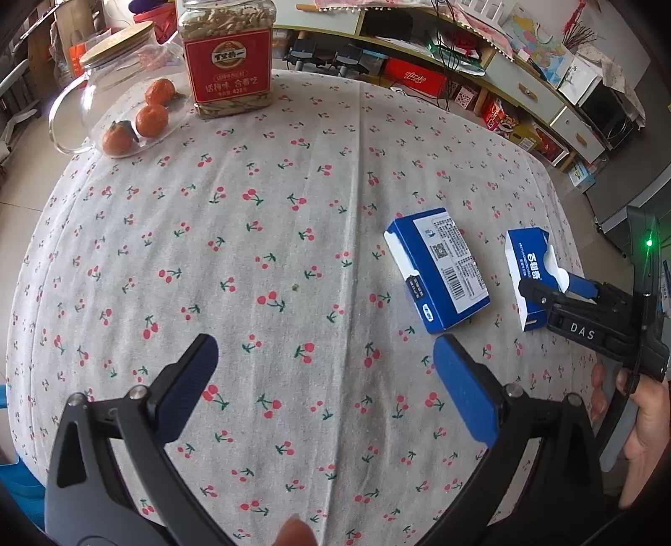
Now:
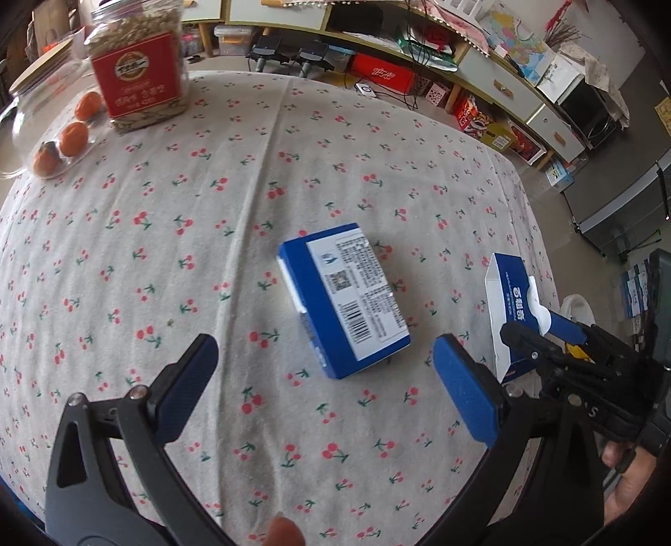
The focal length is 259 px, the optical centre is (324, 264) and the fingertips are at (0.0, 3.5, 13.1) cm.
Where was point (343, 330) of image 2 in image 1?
[446, 288]
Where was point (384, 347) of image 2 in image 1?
[473, 303]
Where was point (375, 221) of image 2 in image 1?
[450, 209]
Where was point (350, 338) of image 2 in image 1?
[451, 295]
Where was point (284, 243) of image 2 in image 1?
[395, 220]
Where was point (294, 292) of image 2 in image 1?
[406, 260]
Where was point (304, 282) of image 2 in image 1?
[415, 250]
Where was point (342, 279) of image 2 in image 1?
[441, 249]
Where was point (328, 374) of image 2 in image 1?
[432, 328]
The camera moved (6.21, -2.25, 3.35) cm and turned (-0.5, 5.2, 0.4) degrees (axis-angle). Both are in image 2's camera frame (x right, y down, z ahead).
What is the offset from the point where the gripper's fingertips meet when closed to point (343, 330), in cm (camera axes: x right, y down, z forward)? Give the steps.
Same point in image 1: (446, 288)
Lens distortion: too large to triangulate
Depth ≈ 14.7 cm
Right of the camera ≈ 1.1 cm
Down from the camera ≈ 3.9 cm
From the fingertips = (right, down, depth) − fingertips = (1.1, 3.9, 14.7) − (0.0, 3.5, 13.1) = (1.1, 0.4, 1.6) cm
Between the fingers? maybe
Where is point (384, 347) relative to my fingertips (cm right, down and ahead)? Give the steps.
Same point in image 1: (473, 303)
Lens distortion: too large to triangulate
Depth ≈ 14.9 cm
Right of the camera ≈ 3.6 cm
Down from the camera ≈ 5.1 cm
From the fingertips = (right, down, depth) − fingertips = (3.6, 5.1, 14.9) − (0.0, 3.5, 13.1) = (3.6, 1.6, 1.8) cm
Between the fingers? no
